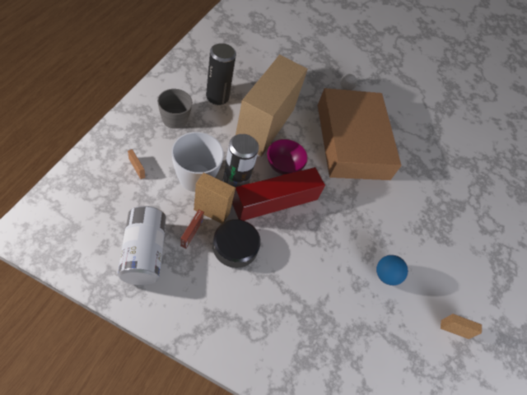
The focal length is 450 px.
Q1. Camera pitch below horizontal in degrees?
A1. 57°

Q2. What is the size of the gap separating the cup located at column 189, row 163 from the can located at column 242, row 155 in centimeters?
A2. 0.6 cm

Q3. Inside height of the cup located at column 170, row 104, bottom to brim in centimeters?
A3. 5.0 cm

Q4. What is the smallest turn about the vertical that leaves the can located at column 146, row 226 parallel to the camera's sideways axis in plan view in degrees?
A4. 90°

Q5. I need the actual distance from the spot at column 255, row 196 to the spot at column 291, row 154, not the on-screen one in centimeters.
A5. 17.2 cm

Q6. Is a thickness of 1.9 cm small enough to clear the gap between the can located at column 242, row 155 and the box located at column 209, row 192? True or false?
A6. true

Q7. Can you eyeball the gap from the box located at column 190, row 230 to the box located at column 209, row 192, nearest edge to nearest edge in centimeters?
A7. 1.1 cm

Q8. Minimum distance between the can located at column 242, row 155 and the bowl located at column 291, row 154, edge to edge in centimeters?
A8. 5.0 cm

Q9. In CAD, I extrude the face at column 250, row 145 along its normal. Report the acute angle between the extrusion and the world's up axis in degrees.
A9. 0°

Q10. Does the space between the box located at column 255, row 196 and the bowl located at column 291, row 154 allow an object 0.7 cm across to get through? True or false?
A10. true

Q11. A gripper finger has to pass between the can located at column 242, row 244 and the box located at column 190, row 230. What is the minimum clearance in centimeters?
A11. 3.4 cm

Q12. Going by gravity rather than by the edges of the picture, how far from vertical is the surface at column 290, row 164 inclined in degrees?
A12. 89°

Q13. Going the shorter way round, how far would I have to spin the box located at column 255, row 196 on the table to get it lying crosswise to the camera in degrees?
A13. 23°

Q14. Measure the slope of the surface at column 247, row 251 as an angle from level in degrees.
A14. 1°

